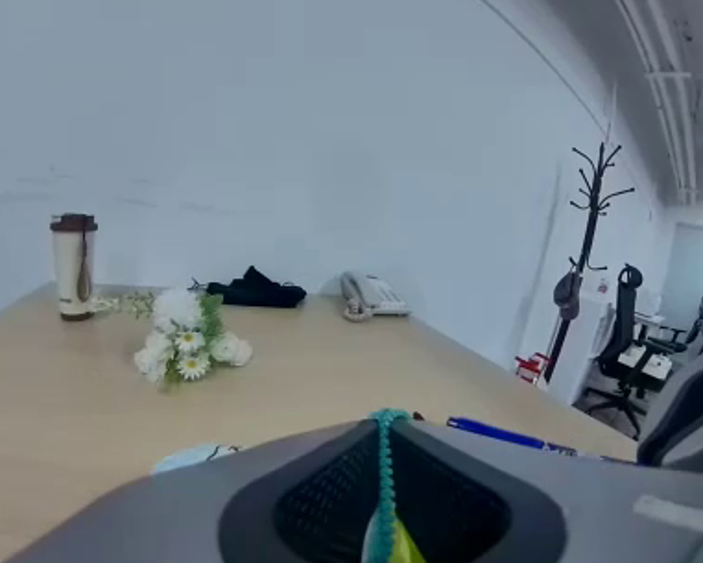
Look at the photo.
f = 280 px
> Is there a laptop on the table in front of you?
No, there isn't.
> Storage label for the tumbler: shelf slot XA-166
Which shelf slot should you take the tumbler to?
The tumbler should go to shelf slot XA-166.
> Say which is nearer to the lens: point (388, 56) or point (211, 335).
point (211, 335)
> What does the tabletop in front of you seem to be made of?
Light wood or wood laminate
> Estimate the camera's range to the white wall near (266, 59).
26.8 inches
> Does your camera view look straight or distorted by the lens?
Distorted, with a wide-angle look
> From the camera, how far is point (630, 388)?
56.8 inches
